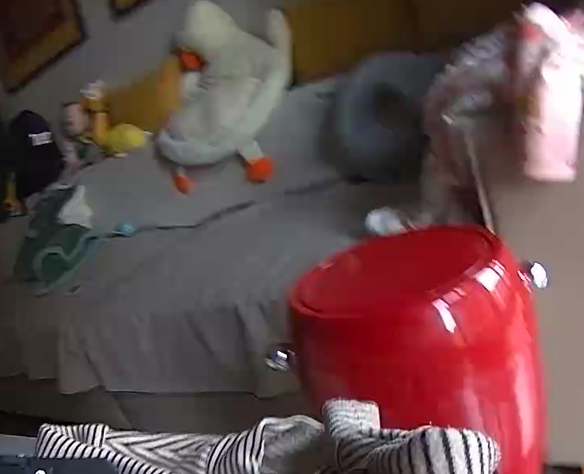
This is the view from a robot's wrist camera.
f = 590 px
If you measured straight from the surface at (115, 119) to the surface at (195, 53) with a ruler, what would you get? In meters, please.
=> 0.471 meters
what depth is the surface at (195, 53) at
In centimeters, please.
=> 190.1 centimeters
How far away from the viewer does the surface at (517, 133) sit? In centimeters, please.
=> 66.2 centimeters
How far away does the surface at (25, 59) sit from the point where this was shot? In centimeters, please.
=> 247.8 centimeters
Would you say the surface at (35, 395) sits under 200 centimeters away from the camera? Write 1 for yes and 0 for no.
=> 1
